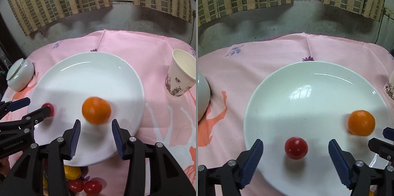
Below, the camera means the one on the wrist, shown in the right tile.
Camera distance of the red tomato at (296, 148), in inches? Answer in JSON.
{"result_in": 5.4}
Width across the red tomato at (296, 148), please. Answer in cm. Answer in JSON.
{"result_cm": 3.0}
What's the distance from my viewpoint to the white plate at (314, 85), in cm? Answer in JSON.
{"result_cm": 22.1}
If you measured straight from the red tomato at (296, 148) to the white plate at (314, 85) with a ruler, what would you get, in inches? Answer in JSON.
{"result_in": 5.2}
